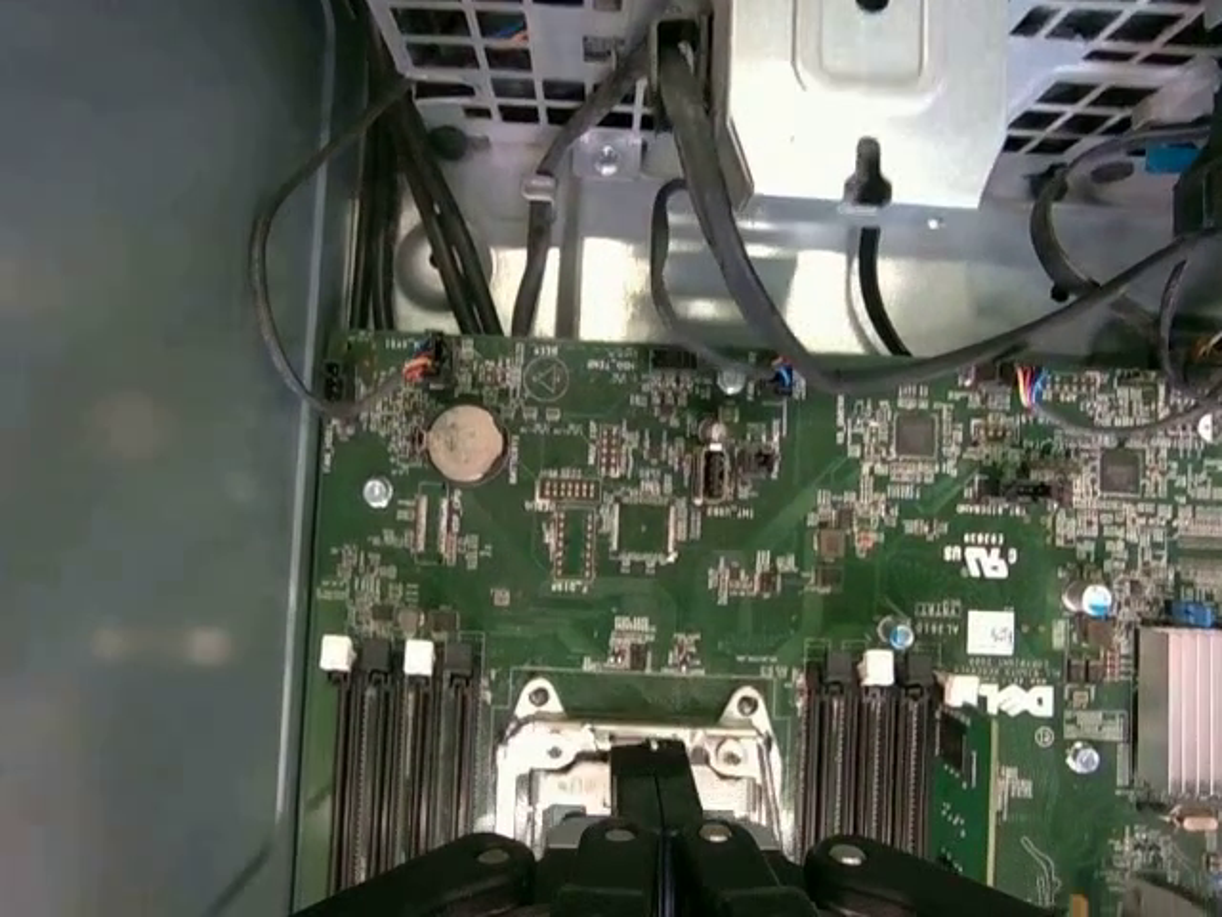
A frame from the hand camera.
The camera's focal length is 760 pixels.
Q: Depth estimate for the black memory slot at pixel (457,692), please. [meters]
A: around 0.197 m
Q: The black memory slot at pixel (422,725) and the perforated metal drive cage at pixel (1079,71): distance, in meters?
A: around 0.228 m
